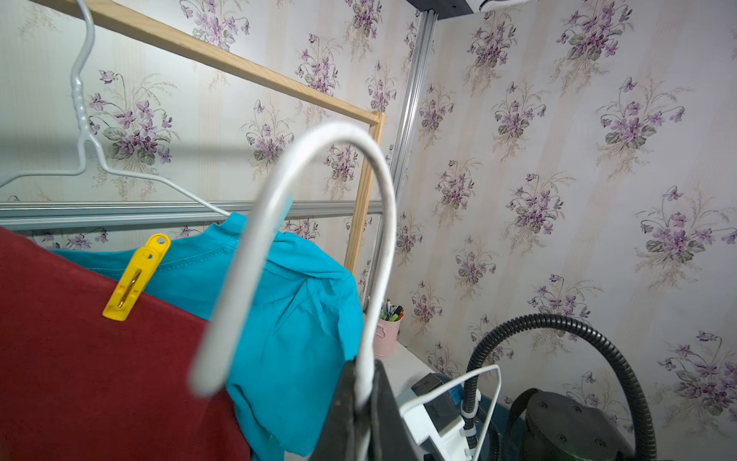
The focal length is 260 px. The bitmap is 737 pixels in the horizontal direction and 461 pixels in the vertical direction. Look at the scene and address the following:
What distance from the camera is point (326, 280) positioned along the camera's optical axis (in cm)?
25.0

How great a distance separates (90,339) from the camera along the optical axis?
164 mm

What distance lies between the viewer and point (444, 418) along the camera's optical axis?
0.707 feet

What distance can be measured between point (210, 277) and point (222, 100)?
421 mm

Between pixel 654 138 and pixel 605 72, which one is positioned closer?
pixel 654 138

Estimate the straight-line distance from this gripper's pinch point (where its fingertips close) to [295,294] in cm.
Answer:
16.2

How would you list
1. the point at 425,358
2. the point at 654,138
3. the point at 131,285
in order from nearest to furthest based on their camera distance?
1. the point at 131,285
2. the point at 654,138
3. the point at 425,358

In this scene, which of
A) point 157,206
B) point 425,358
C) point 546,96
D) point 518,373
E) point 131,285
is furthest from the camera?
point 425,358

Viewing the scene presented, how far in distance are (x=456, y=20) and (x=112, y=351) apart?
3.129ft

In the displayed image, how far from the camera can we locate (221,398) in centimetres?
21.1

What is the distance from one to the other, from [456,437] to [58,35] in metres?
0.644

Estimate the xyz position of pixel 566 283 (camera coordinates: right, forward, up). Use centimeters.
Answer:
(46.9, 59.7, -12.1)

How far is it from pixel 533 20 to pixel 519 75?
4.44 inches

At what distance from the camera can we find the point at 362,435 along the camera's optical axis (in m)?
0.071

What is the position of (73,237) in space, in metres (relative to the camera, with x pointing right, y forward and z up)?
(-0.462, 0.410, -0.016)

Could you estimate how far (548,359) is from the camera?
62.7 centimetres

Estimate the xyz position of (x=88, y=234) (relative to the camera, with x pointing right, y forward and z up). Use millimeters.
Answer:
(-450, 421, -11)

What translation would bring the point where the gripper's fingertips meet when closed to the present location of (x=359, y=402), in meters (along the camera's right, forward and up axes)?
(-0.002, -0.020, 0.003)

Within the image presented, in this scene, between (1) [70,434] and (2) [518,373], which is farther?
(2) [518,373]

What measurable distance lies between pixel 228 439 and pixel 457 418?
0.199 metres

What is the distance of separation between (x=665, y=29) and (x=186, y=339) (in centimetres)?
85.1

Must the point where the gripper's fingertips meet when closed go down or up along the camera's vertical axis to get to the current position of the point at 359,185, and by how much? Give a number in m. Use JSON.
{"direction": "up", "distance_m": 0.125}

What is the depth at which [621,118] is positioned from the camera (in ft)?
1.713

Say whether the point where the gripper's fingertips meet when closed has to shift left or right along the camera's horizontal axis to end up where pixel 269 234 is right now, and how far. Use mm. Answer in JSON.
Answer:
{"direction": "left", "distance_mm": 19}

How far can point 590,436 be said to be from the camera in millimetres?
207

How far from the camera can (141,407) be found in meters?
0.179
